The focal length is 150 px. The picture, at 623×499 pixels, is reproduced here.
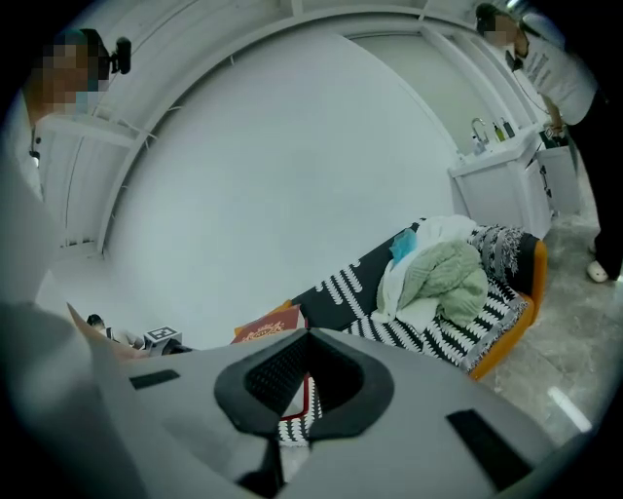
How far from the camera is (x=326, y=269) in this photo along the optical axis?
0.826m

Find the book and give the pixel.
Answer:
[262,326]

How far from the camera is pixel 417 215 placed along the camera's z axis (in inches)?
28.93

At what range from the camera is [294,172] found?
749 millimetres

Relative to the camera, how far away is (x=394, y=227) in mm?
758

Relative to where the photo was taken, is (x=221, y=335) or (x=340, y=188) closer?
(x=340, y=188)

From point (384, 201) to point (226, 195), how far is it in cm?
93.5

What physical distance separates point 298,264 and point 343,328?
45.0 cm

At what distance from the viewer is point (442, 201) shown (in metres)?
0.703

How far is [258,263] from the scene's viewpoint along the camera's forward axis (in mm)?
852

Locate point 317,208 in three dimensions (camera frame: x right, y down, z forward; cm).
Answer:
(2.8, -24.2, 77.4)

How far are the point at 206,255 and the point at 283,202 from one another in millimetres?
643

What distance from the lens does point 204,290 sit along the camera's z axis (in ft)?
3.041

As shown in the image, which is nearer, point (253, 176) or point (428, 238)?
point (428, 238)

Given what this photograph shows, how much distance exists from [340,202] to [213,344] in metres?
1.501

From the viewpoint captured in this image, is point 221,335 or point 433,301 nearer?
point 433,301

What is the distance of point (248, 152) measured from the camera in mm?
740

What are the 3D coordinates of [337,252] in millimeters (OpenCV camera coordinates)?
(137, 1, 807)
